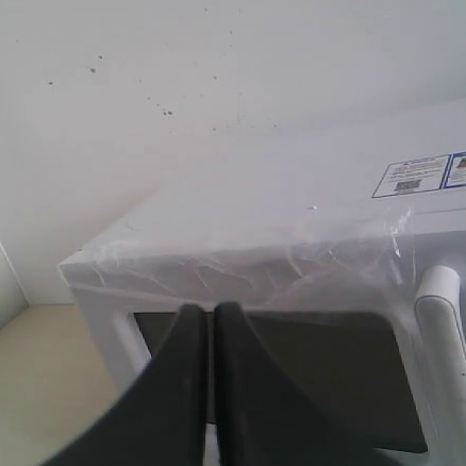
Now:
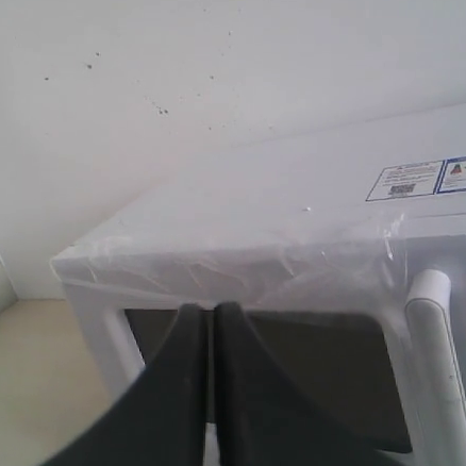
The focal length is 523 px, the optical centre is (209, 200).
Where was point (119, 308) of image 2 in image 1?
[128, 311]
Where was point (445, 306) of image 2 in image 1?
[455, 303]
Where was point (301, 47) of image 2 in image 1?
[303, 45]
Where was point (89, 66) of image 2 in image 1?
[93, 69]
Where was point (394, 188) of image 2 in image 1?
[399, 185]
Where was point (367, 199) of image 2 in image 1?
[373, 196]
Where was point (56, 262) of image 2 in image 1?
[65, 266]
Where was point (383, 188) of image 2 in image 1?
[389, 185]
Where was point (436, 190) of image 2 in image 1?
[443, 186]
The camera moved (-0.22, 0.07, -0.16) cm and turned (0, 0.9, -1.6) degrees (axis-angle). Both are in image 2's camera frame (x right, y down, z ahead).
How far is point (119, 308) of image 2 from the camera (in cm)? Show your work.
Match in image 1: (128, 311)
Lens distortion: small
Corrected for the turn = (128, 311) rotated by (0, -0.9, 1.6) degrees = (116, 309)
Parallax in x = 116 − 119 = -3 px, too small to triangulate
Depth by eye ≈ 44.4 cm
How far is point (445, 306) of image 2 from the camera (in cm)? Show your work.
Match in image 1: (455, 303)
Lens distortion: small
Corrected for the turn = (455, 303) rotated by (0, -0.9, 1.6) degrees = (442, 309)
Parallax in x = 442 − 445 = -3 px, too small to triangulate
Depth by eye ≈ 27.7 cm
